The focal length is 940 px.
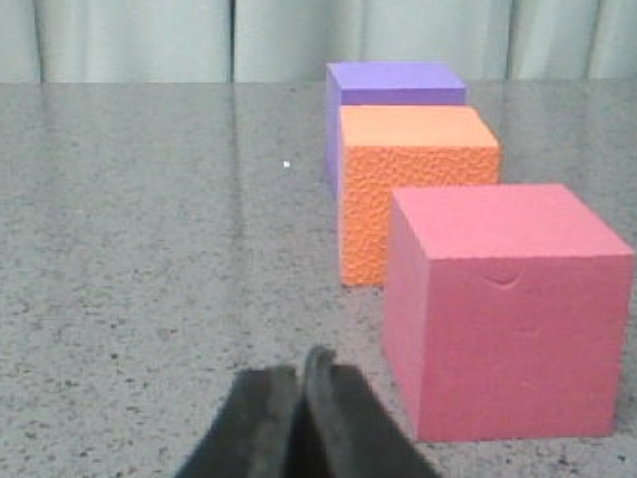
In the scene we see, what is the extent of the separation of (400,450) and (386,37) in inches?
25.64

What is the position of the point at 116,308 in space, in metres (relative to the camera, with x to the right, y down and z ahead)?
(-0.079, 0.027, 0.364)

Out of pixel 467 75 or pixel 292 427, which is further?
pixel 467 75

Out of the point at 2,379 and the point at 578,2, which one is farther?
the point at 578,2

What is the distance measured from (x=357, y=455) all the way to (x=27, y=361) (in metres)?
0.25

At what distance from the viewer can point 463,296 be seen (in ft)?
0.88

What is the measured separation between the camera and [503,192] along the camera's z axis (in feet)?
1.03

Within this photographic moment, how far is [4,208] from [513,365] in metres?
0.29

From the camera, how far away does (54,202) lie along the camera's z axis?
473mm

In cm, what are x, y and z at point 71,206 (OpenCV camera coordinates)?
(-12.4, -1.6, 47.0)

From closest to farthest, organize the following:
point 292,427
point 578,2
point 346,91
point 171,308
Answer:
point 292,427 → point 171,308 → point 346,91 → point 578,2

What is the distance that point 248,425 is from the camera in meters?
0.10

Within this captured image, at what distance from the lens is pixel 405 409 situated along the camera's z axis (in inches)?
11.78

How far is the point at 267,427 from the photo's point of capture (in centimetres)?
10.1

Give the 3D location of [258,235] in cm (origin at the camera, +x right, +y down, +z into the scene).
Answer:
(-2.8, -0.2, 43.5)

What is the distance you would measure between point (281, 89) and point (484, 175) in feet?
1.18

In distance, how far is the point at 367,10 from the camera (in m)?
0.72

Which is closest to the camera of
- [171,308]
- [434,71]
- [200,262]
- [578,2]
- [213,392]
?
[213,392]

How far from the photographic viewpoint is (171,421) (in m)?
0.29

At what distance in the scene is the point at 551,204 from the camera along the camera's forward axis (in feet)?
1.00

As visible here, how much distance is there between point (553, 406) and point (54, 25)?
540 mm

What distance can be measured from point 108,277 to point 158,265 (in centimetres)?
2.2

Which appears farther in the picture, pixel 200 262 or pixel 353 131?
pixel 200 262
